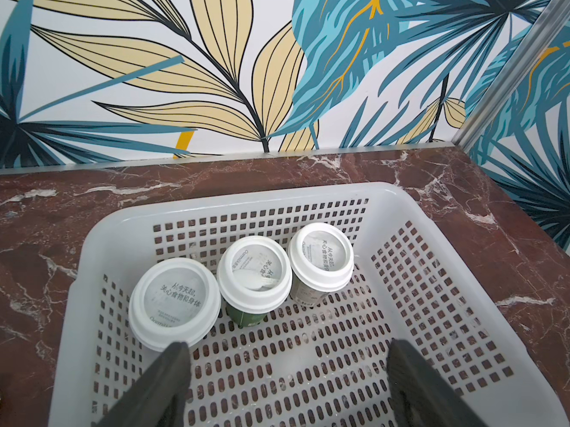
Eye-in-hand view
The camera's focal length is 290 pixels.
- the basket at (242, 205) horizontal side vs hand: left
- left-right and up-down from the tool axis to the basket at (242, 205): left 4.6 centimeters and down 6.1 centimeters
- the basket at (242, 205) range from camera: 29.7 centimeters
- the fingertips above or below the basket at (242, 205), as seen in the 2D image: below
